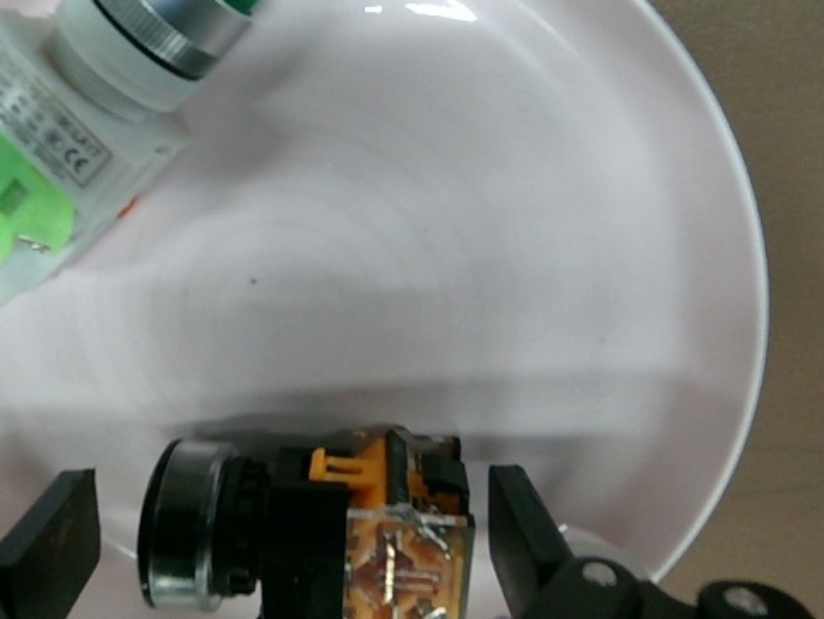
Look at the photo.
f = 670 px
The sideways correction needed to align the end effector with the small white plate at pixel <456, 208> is 35mm to the right.
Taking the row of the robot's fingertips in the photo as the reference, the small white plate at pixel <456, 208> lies above it.
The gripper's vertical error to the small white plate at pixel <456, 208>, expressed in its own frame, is 69mm up.
